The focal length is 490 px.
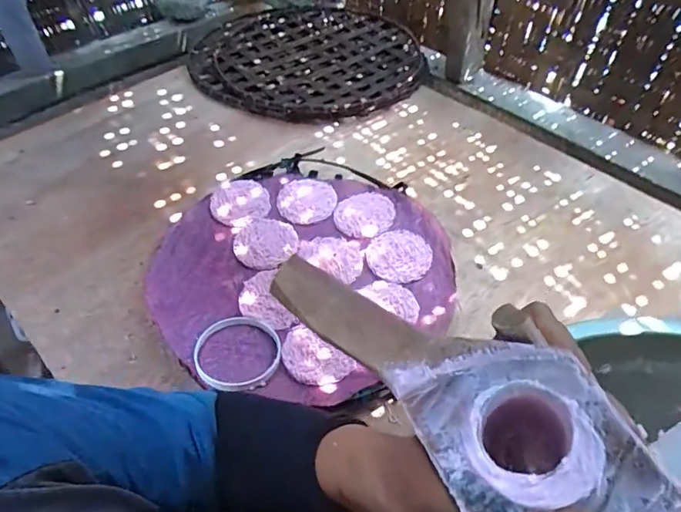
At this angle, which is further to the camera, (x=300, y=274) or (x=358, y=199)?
(x=358, y=199)

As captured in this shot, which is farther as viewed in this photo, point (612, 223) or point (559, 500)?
point (612, 223)

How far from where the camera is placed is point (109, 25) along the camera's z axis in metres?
1.072

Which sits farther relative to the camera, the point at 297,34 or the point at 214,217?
the point at 297,34

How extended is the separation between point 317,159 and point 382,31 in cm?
38.6

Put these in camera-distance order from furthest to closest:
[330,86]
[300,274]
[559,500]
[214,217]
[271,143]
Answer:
[330,86] > [271,143] > [214,217] > [300,274] > [559,500]

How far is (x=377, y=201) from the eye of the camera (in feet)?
2.167

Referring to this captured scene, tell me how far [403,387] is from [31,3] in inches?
41.68

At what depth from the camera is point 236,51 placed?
34.73 inches

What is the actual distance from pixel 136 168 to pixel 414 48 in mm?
534

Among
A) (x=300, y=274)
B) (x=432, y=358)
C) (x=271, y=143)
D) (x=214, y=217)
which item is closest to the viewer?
(x=432, y=358)

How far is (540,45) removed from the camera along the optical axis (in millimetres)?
849

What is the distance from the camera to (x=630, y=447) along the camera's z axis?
17.6cm

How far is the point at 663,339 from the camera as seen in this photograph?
0.385m

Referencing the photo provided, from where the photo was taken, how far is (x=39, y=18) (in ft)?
3.163

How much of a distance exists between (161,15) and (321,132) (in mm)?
568

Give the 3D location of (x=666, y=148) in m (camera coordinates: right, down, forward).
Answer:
(0.525, -0.173, 0.791)

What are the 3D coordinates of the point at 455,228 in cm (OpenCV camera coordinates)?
(15.5, -3.7, 66.0)

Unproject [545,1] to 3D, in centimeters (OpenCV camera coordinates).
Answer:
(34.0, -42.0, 81.3)

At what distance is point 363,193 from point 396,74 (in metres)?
0.295

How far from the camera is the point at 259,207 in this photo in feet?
2.132

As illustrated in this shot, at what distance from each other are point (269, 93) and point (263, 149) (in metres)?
0.128

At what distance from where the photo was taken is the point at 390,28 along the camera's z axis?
0.939 metres
